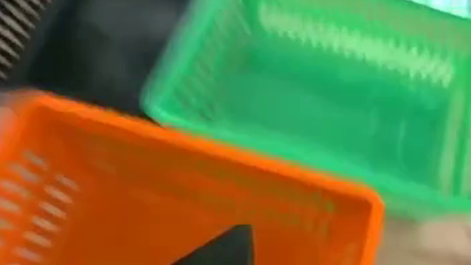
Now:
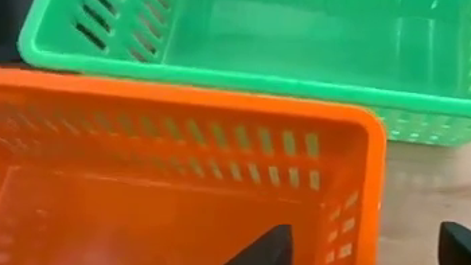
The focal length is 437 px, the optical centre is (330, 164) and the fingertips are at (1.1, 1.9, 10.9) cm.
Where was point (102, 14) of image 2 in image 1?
[194, 85]
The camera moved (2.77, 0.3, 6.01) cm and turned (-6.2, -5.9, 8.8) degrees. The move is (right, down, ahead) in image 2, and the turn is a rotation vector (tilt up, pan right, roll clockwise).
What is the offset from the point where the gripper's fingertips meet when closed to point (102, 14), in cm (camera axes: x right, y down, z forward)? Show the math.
Same point in image 1: (194, 85)
Lens distortion: small
With the camera's turn undone = (194, 85) rotated by (6.2, 5.9, -8.8) degrees = (225, 57)
Disparity in x = 225 − 102 = 123 px
Pixels from centre = 225 − 330 = -105 px
Depth = (focal length × move right − pixels from centre × move ahead) / disparity = (437 × 2.77 − (-105) × 6.01) / 123 = (1210.49 − (-631.05)) / 123 = 1841.54 / 123 = 15.0 cm
Right of the camera = (x − centre x) × depth / focal length = (102 − 330) × 15.0 / 437 = -7.8 cm
Down from the camera = (y − centre y) × depth / focal length = (14 − 164) × 15.0 / 437 = -5.1 cm
Offset = (right, down, depth) − fingertips = (-7.8, -5.1, 15.0) − (1.1, 1.9, 10.9) = (-8.9, -7.0, 4.1) cm
Between the fingers? no
